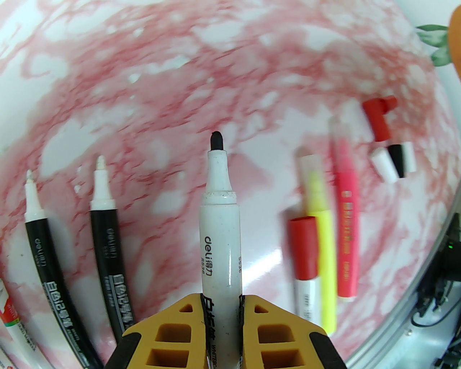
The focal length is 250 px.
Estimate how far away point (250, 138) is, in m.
0.14
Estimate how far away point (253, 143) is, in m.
0.14
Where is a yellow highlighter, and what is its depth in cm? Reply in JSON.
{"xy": [317, 207], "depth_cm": 14.3}
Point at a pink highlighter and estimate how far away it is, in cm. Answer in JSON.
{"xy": [348, 195], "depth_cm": 15.3}
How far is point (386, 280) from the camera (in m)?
0.18
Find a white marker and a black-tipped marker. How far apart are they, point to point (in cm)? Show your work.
White marker: pixel (220, 212), depth: about 7.8 cm
Black-tipped marker: pixel (216, 144), depth: about 8.5 cm
Difference across the image: about 2.3 cm
Depth difference = 8.5 - 7.8 = 0.7 cm
Straight-line distance = sqrt(difference across the image^2 + depth difference^2) = sqrt(2.3^2 + 0.7^2) = 2.4 cm
